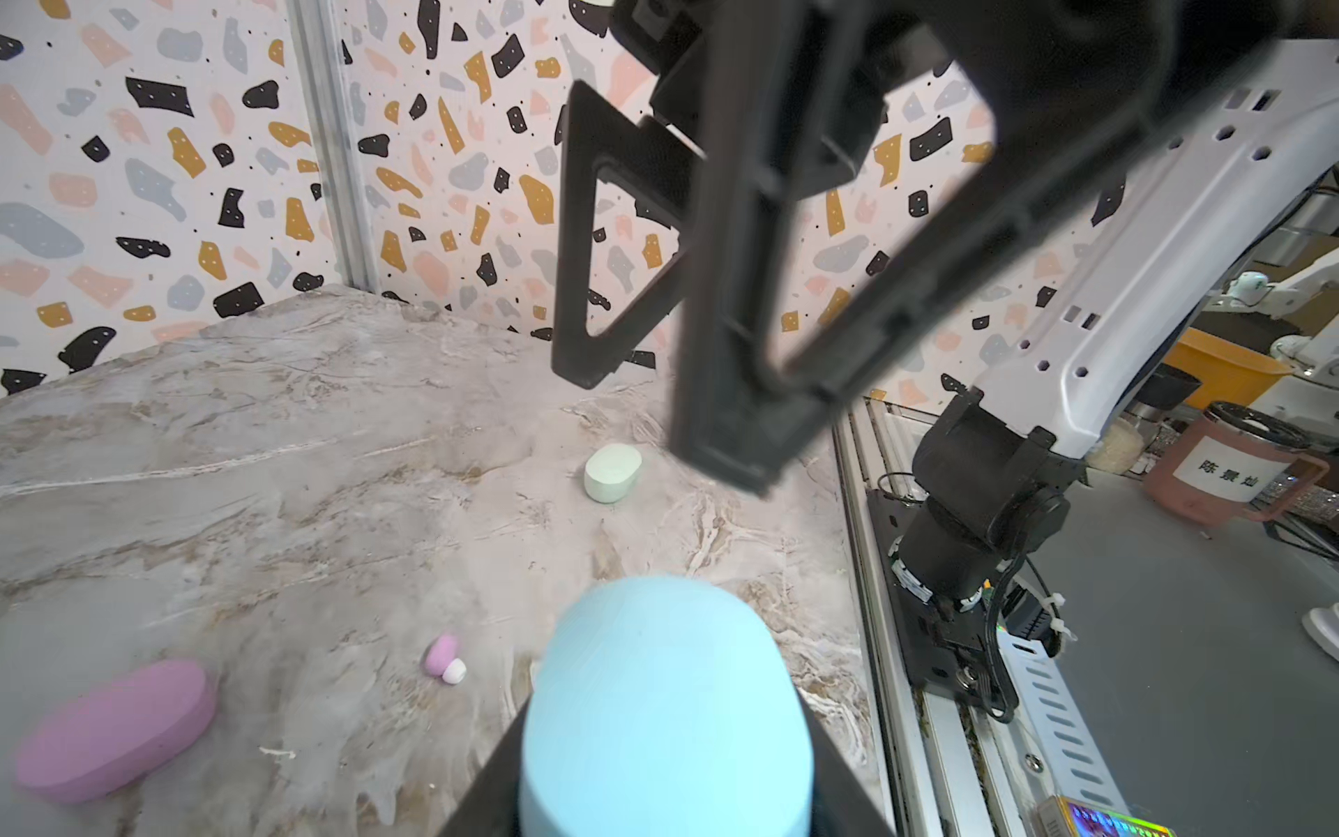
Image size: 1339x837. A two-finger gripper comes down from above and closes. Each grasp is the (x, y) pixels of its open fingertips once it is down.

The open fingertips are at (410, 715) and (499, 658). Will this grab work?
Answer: No

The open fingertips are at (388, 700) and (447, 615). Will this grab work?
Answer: No

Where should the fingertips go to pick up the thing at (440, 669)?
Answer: [[407, 679], [483, 654]]

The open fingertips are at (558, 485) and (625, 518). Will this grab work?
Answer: No

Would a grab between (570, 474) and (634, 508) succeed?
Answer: Yes

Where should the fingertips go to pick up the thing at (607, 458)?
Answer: [[578, 462], [653, 491]]

